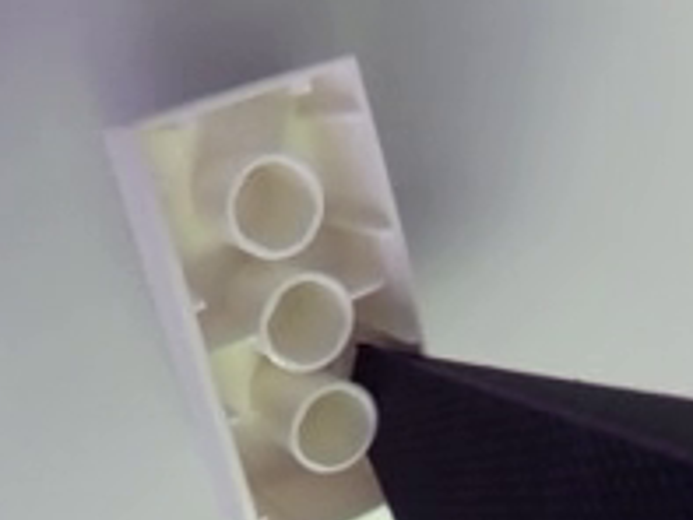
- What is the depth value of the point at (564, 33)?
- The distance between the lens and the point at (564, 33) is 12.5 cm.
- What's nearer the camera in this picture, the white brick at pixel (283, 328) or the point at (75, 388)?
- When the white brick at pixel (283, 328) and the point at (75, 388) are compared by distance to the camera, the closer is the white brick at pixel (283, 328).
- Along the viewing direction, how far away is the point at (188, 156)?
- The distance between the lens and the point at (188, 156) is 9.6 cm.
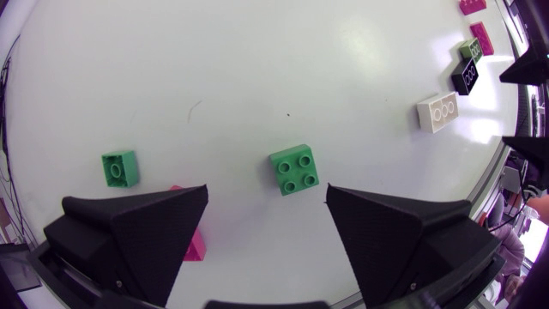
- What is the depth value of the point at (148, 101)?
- The distance between the lens and the point at (148, 101) is 15.3 cm.
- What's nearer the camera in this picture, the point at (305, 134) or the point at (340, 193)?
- When the point at (305, 134) and the point at (340, 193) are compared by distance to the camera, the closer is the point at (340, 193).
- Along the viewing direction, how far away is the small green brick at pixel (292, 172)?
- The distance between the lens and the small green brick at pixel (292, 172) is 14.7 cm.
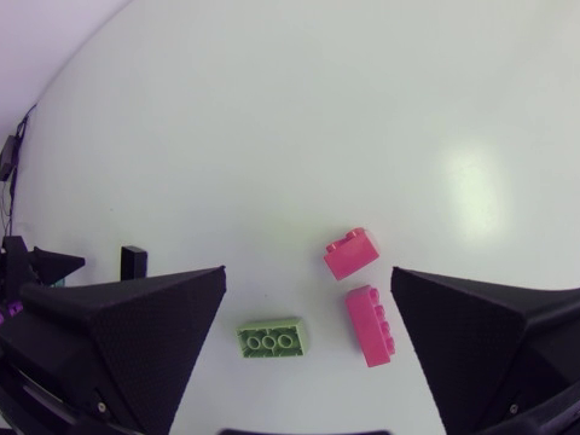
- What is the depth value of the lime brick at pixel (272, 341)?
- The distance between the lens and the lime brick at pixel (272, 341) is 23.5 cm.
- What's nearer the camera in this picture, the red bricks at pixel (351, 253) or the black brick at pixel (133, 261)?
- When the red bricks at pixel (351, 253) and the black brick at pixel (133, 261) are compared by distance to the camera, the closer is the red bricks.
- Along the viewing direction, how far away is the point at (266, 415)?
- The distance between the lens and the point at (266, 415) is 25.4 cm.
